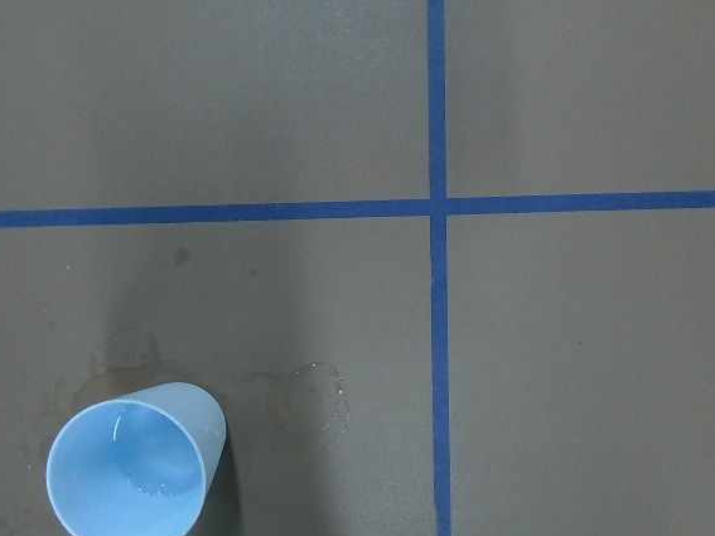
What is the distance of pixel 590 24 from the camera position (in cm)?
34.1

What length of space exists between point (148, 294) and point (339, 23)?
0.20 metres

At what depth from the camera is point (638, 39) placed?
0.34 meters

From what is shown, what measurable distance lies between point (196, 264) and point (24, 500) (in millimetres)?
186

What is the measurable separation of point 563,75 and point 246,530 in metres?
0.33

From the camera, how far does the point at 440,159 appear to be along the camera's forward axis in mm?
345

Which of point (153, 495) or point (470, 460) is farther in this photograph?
point (470, 460)

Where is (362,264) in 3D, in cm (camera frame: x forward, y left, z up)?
(34.9, -0.3, 0.2)

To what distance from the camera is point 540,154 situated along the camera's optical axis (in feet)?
1.13

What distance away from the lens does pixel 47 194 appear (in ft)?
1.15

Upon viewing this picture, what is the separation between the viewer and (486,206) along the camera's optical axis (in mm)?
346

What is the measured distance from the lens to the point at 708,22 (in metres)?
0.34

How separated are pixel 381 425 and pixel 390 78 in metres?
0.21

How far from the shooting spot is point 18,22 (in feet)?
1.14

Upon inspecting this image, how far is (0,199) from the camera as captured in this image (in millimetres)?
352

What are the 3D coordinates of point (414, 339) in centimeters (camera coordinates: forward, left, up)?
(35.0, -3.4, -4.3)

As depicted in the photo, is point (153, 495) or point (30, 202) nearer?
point (153, 495)

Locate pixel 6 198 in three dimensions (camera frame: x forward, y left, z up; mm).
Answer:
(351, 213, 42)

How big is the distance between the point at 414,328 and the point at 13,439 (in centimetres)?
25.9

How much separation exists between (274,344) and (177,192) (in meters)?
0.11
